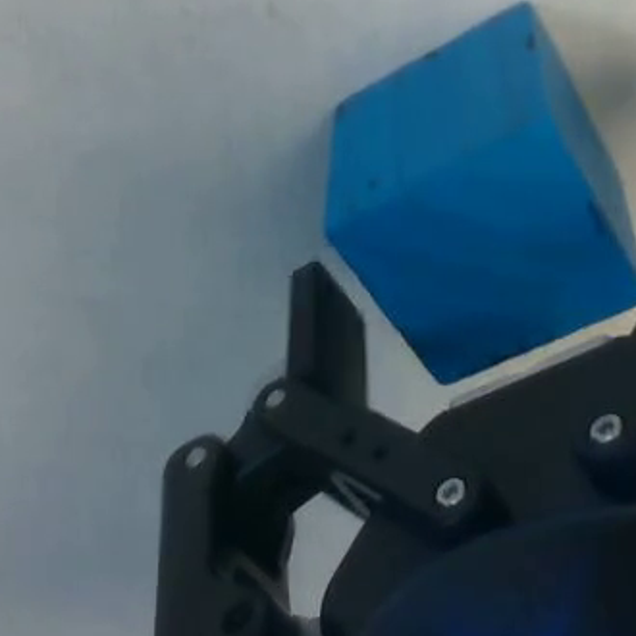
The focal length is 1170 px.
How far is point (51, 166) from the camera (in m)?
0.281
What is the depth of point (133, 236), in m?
0.294
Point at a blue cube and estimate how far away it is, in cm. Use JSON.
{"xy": [478, 214], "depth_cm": 22.2}
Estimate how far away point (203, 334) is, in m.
0.314
